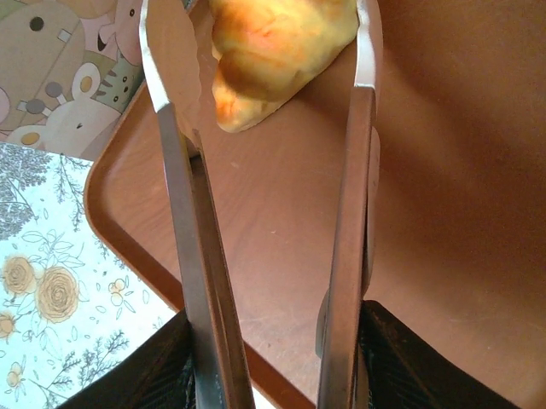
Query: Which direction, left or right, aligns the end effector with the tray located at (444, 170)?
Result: right
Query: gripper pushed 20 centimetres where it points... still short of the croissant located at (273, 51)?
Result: no
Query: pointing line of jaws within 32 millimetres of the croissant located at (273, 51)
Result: no
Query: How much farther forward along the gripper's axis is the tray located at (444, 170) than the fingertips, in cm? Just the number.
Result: 8
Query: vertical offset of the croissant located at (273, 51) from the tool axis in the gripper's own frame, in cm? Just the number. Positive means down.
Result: -7
